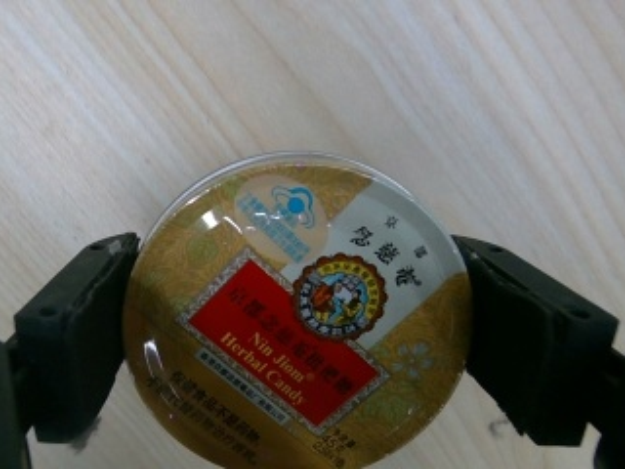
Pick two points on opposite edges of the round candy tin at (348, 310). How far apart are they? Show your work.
True size ≈ 6.1 cm
Endpoints: (125, 310), (469, 310)
Apparent size = 469 − 125 = 344 px
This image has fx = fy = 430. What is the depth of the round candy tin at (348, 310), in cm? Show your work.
Distance from the camera = focal length × true size ÷ apparent size = 430 × 6.1 ÷ 344 = 7.6 cm
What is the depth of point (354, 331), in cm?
7.3
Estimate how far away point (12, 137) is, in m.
0.123
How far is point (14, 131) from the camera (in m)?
0.123
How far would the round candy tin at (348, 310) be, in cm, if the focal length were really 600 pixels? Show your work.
Distance from the camera = focal length × true size ÷ apparent size = 600 × 6.1 ÷ 344 = 10.6 cm
